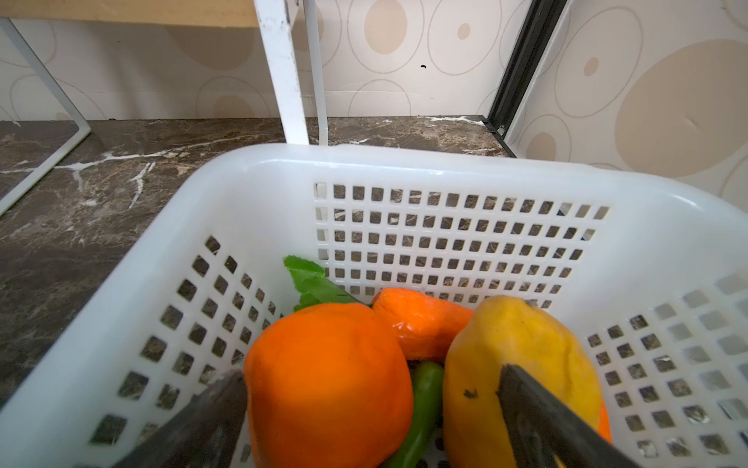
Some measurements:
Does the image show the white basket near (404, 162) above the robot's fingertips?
yes

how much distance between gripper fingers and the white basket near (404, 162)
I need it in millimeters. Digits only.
97

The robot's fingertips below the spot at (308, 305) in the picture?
yes

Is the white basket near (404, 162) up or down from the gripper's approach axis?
up

